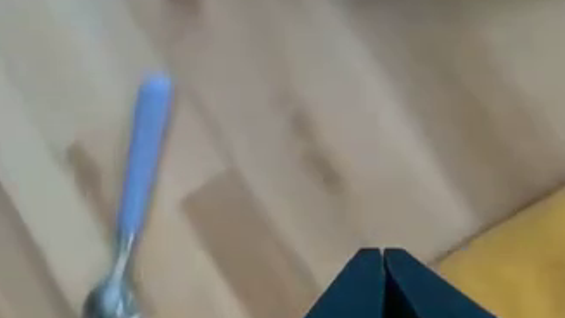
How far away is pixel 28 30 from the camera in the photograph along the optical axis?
0.354 m

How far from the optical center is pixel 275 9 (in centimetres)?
31.2

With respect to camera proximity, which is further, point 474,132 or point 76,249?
point 76,249

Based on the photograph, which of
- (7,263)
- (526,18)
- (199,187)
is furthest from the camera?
(7,263)

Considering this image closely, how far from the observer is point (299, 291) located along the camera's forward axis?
0.998 ft

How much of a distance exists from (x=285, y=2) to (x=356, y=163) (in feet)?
0.317

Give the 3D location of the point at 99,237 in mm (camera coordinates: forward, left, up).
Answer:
(337, 107, -46)

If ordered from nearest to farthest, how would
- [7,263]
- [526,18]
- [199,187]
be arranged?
1. [526,18]
2. [199,187]
3. [7,263]

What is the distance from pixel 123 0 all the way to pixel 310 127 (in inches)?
5.30

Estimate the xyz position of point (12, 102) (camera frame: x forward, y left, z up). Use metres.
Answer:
(0.355, 0.163, 0.034)

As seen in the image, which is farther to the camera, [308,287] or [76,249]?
[76,249]

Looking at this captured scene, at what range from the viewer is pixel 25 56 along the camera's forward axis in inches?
13.94

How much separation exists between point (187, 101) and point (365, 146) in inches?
4.13

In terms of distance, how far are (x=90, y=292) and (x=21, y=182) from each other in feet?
0.263

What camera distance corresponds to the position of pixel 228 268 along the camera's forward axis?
31.5 cm

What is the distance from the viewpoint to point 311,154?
30.4 centimetres

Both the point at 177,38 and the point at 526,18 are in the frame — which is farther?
the point at 177,38

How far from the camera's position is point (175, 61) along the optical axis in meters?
0.327

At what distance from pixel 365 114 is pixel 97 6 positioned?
172 mm

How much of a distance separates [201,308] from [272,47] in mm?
151

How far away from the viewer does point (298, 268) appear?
12.00 inches

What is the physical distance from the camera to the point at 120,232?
0.331 metres

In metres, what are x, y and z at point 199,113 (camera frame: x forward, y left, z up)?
(0.322, 0.046, 0.026)
